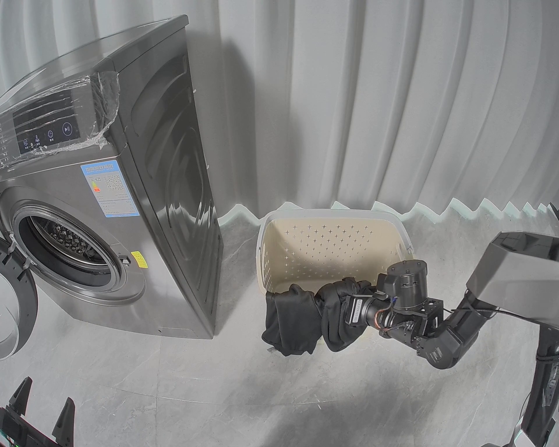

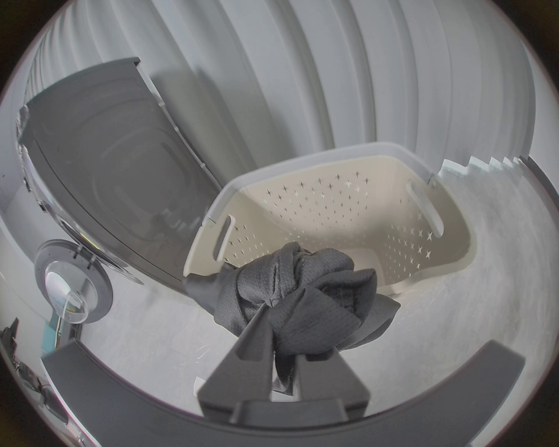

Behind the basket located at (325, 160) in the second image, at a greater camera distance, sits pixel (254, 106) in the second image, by 18.5 cm.
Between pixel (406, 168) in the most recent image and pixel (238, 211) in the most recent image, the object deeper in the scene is pixel (238, 211) in the most recent image.
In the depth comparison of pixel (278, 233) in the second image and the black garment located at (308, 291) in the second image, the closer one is the black garment located at (308, 291) in the second image.
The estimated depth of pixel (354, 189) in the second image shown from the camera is 30.5 cm.
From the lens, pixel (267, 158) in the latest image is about 59.6 cm away.
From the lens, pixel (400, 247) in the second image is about 27.2 cm away.
